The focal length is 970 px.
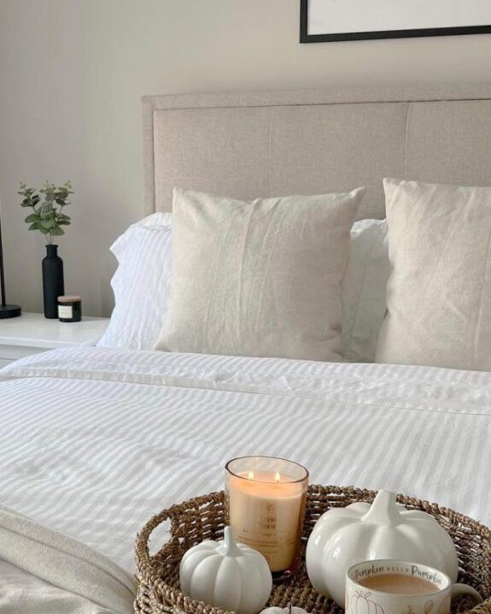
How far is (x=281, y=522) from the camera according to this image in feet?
3.68

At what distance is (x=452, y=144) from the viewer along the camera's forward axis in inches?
105

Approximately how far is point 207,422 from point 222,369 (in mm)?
326

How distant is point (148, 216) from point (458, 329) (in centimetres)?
117

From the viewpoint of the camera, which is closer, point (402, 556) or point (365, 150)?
point (402, 556)

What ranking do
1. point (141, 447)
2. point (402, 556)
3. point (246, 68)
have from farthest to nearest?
point (246, 68) > point (141, 447) > point (402, 556)

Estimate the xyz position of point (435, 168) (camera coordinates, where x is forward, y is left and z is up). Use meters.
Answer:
(2.70, -0.51, 0.37)

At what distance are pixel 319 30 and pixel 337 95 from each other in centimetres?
24

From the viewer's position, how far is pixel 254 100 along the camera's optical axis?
2.90 metres

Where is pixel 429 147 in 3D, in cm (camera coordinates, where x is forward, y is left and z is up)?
(270, -50, 43)

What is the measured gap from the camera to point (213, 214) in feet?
7.99

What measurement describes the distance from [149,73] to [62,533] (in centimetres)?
216

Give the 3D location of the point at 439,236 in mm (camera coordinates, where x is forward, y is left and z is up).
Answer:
(2216, -435, 156)

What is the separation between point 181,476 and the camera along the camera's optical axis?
1480 mm

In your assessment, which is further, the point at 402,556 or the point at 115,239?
the point at 115,239

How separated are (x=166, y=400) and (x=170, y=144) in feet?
4.11

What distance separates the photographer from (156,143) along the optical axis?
303cm

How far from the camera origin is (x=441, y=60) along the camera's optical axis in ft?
9.16

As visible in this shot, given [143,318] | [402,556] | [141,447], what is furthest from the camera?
[143,318]

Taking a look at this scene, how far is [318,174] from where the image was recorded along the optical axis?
2816mm

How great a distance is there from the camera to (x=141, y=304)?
8.39ft

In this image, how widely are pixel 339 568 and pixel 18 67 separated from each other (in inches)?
106

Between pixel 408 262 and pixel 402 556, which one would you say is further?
pixel 408 262
